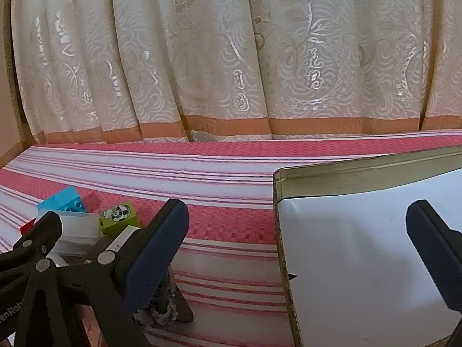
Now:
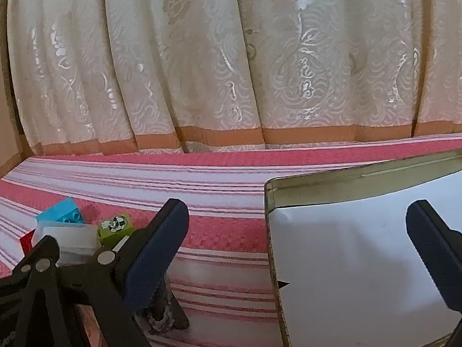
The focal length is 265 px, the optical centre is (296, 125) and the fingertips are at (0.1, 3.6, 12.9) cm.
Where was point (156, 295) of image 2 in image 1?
[160, 288]
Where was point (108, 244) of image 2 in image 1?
[110, 233]
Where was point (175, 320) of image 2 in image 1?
[179, 313]
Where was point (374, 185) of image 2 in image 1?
[382, 177]
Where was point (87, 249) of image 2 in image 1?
[88, 238]
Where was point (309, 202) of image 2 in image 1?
[317, 193]
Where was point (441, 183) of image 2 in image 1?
[449, 178]
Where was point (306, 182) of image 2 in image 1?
[314, 173]
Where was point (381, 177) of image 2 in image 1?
[389, 170]
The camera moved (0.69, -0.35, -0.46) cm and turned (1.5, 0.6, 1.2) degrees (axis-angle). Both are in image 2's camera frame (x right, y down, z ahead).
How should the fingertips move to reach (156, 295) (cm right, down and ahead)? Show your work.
In image 1: (160, 288)
Lens distortion: too large to triangulate
Depth by eye ≈ 12.6 cm
Right of the camera ≈ -9.0 cm
Down from the camera ≈ 10.9 cm
From the fingertips = (right, down, depth) - fingertips = (-9.0, 10.9, 12.6) - (0.1, 3.6, 12.9) = (-9.1, 7.3, -0.3) cm
Between the fingers? no
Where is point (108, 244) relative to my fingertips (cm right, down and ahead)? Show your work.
In image 1: (110, 233)
Lens distortion: too large to triangulate
Depth by eye ≈ 19.1 cm
Right of the camera ≈ -18.5 cm
Down from the camera ≈ 11.6 cm
From the fingertips = (right, down, depth) - fingertips = (-18.5, 11.6, 19.1) - (0.1, 3.6, 12.9) = (-18.6, 8.0, 6.2) cm
Between the fingers? no
